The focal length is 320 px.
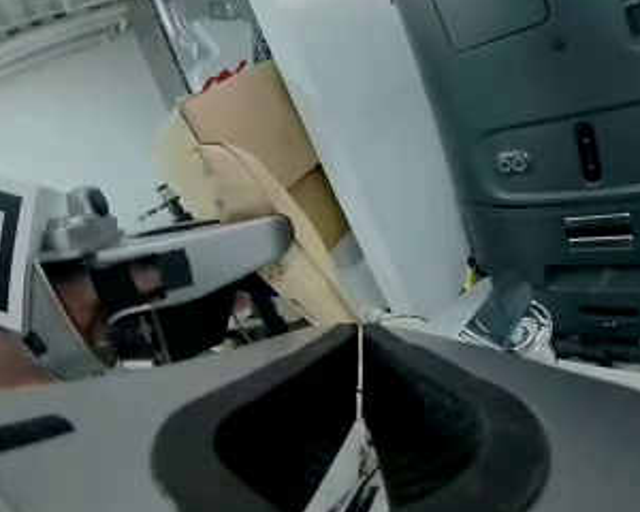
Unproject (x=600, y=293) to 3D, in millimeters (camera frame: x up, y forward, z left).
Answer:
(-92, 443, -465)

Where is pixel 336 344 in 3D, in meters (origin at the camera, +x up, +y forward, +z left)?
(-0.029, 0.108, -0.005)

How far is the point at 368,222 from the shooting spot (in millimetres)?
696

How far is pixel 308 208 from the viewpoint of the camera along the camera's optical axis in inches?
28.92

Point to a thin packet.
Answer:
(353, 459)

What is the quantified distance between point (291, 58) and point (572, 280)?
0.674 metres

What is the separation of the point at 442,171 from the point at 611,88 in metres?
0.510

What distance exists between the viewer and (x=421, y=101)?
70.1 cm

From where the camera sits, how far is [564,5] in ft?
0.782

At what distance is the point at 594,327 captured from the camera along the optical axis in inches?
19.12

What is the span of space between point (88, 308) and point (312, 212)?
2.000ft

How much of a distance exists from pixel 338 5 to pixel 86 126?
9.494 ft

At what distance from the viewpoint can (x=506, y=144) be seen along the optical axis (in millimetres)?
420

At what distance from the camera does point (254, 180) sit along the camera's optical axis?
0.588 feet

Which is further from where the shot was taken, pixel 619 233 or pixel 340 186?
pixel 340 186

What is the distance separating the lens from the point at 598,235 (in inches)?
15.37

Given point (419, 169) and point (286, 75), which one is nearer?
point (286, 75)

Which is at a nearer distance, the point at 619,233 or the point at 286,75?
the point at 619,233
